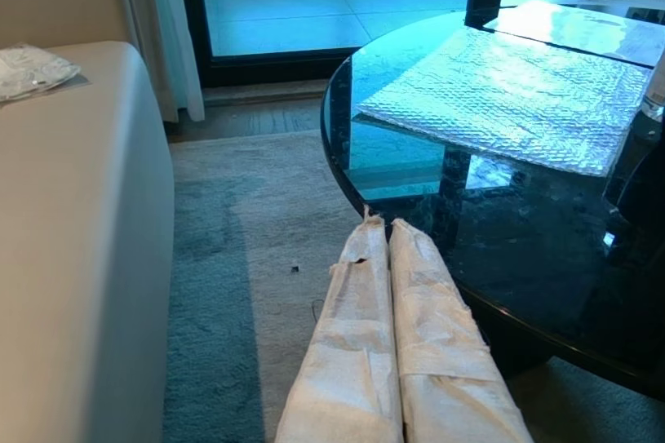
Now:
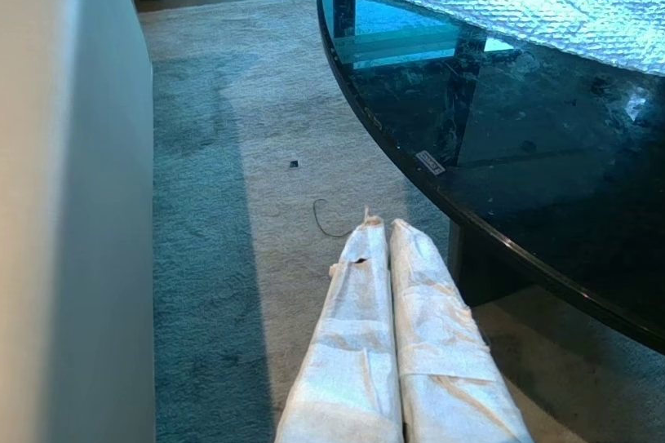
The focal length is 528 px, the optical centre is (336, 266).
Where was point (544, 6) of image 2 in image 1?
[500, 128]
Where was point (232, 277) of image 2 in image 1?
[236, 368]
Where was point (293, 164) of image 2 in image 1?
[294, 269]
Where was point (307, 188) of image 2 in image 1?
[306, 289]
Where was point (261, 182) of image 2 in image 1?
[265, 284]
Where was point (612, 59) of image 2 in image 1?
[555, 164]
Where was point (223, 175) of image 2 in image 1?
[230, 278]
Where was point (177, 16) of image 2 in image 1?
[195, 147]
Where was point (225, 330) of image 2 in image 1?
[227, 416]
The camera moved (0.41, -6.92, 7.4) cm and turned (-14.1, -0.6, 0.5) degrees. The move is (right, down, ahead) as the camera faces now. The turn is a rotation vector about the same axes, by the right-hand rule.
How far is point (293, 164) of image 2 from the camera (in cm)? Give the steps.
In image 1: (294, 269)
Lens distortion: small
Corrected for the turn = (294, 269) rotated by (14.1, 0.6, -0.5) degrees = (298, 137)
Shift in y = 137 - 164 = -27 px
Pixels from centre = 137 - 266 = -129 px
Depth = (focal length · move down - pixels from centre · move ahead) / shift = (528 · (-6.92) - (-129) · 7.4) / (-27) = (-3653.76 - (-954.6)) / (-27) = -2699.16 / (-27) = 100.0 cm
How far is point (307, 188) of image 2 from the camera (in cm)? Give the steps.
In image 1: (306, 289)
Lens distortion: small
Corrected for the turn = (306, 289) rotated by (14.1, 0.6, -0.5) degrees = (311, 158)
Shift in y = 158 - 188 = -30 px
Pixels from centre = 158 - 266 = -108 px
Depth = (focal length · move down - pixels from centre · move ahead) / shift = (528 · (-6.92) - (-108) · 7.4) / (-30) = (-3653.76 - (-799.2)) / (-30) = -2854.56 / (-30) = 95.2 cm
